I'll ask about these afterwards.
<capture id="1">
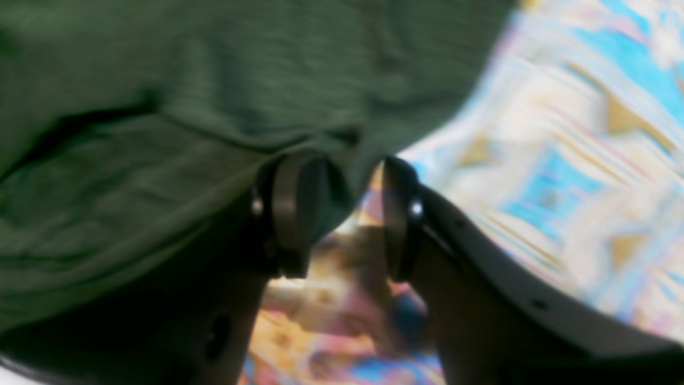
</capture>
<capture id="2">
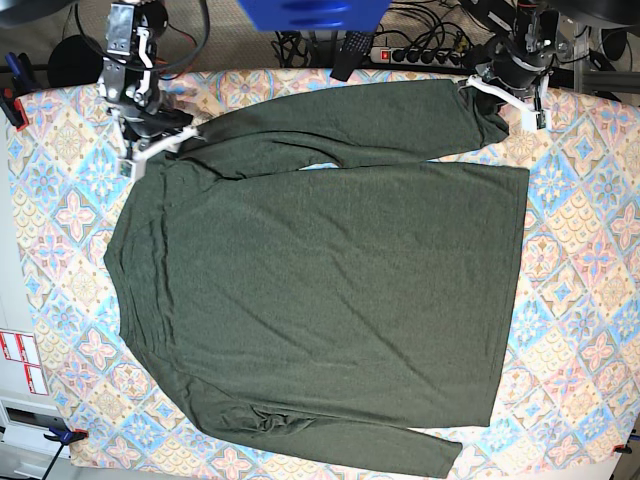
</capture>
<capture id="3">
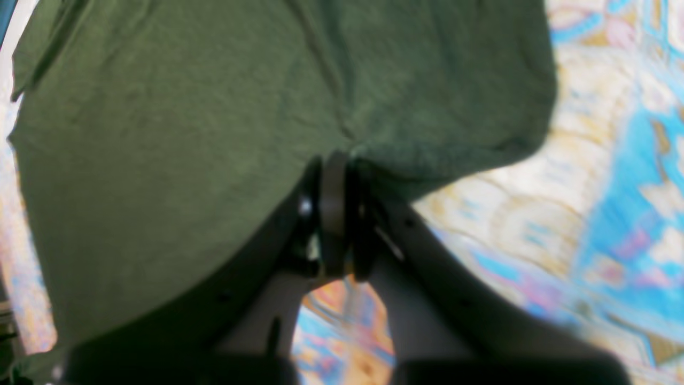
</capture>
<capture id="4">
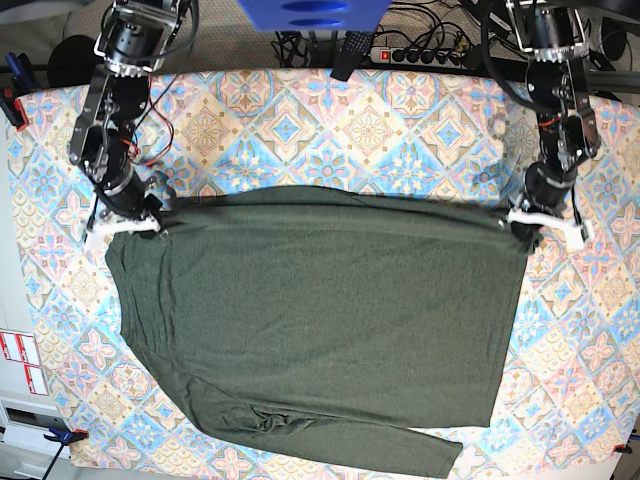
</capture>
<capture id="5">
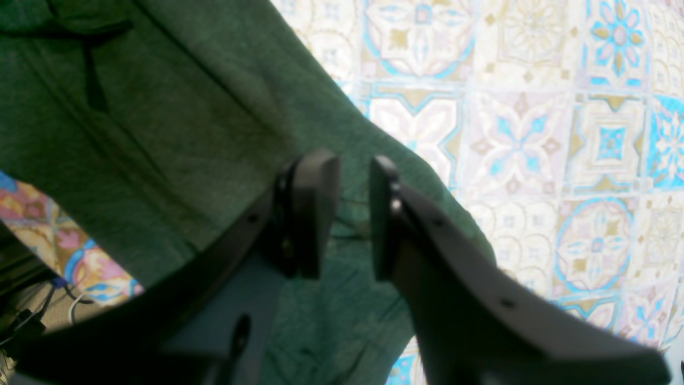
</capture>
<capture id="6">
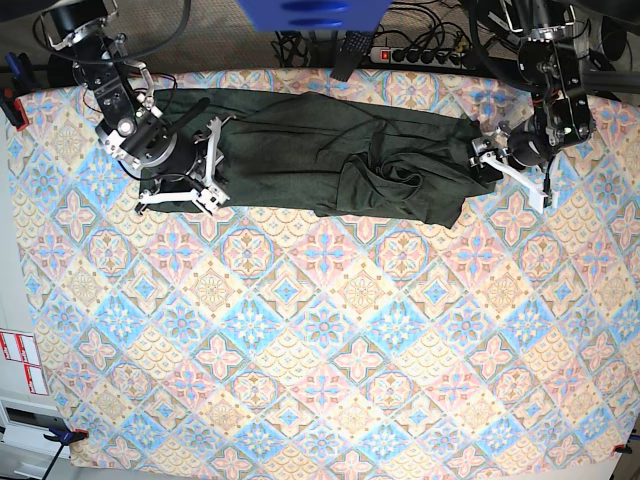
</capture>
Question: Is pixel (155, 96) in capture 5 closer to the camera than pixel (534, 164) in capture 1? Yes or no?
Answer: no

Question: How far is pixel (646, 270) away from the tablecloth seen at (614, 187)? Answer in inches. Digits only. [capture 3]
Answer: 1.4

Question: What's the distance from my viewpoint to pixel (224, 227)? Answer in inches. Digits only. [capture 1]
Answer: 3.1

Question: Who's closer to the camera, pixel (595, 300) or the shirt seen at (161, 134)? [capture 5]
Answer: shirt seen at (161, 134)

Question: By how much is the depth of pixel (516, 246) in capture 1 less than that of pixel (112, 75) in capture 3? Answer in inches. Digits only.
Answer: 6.7

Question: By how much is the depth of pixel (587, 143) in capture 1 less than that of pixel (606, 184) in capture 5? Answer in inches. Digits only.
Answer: 5.7

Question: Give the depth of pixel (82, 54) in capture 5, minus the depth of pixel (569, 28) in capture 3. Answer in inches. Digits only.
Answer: 1.7

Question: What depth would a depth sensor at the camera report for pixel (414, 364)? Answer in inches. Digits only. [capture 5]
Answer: 9.1

